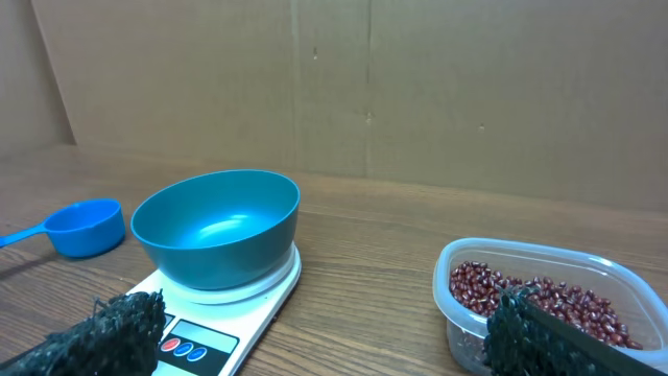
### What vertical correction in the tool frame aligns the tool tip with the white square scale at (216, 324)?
Target offset 0.170 m down.

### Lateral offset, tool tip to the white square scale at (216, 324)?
Close to 0.105 m to the left.

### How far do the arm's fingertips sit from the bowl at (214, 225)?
Distance is 0.357 m.

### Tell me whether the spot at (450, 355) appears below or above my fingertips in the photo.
The spot at (450, 355) appears below the fingertips in the photo.

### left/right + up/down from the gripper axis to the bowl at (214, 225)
Move 0.147 m to the left and 0.147 m down.

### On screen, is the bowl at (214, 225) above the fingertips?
Yes.

